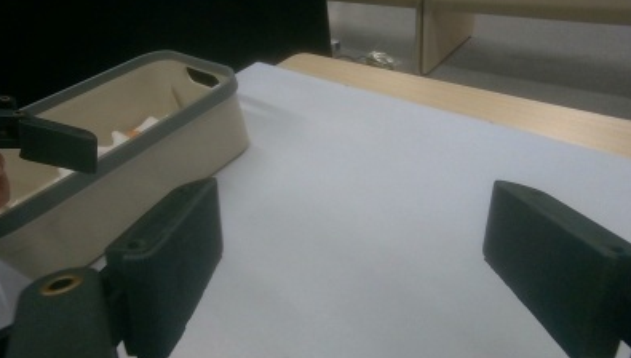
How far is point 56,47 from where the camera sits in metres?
0.86

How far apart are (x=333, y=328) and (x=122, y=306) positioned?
0.21 m

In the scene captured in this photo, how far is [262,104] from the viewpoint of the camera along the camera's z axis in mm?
487

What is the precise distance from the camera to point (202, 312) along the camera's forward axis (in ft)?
0.87

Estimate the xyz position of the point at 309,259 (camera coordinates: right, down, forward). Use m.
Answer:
(-0.005, 0.066, 0.284)

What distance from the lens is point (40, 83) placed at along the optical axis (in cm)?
89.8

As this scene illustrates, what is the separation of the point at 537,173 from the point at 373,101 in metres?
0.21

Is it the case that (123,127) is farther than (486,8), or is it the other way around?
(486,8)

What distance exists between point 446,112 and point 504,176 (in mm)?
118

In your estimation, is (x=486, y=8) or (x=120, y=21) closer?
(x=120, y=21)

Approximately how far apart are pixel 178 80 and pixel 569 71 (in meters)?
1.86

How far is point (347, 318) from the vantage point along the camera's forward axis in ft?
0.79

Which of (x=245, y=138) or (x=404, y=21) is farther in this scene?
(x=404, y=21)

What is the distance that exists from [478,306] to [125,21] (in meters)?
1.04

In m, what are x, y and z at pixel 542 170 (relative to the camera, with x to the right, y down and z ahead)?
(0.208, -0.008, 0.313)

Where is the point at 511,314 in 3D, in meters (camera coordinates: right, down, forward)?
(0.129, 0.089, 0.226)

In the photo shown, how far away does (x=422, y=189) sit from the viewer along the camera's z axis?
320 millimetres

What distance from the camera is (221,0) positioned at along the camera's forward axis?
1.04 meters

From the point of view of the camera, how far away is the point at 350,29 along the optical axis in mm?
2445

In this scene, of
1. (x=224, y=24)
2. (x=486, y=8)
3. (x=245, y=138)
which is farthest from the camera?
(x=486, y=8)

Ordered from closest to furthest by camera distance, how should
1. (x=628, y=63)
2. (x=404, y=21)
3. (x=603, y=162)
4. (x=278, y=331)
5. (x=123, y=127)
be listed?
1. (x=278, y=331)
2. (x=603, y=162)
3. (x=123, y=127)
4. (x=628, y=63)
5. (x=404, y=21)

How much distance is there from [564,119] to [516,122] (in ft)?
0.17

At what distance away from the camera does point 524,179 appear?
0.31 m
